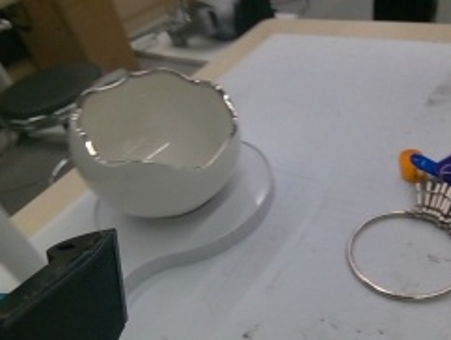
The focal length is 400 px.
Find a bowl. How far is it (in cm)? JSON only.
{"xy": [153, 122], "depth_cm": 36.7}
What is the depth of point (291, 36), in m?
0.708
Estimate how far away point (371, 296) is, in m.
0.278
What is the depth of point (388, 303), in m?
0.272
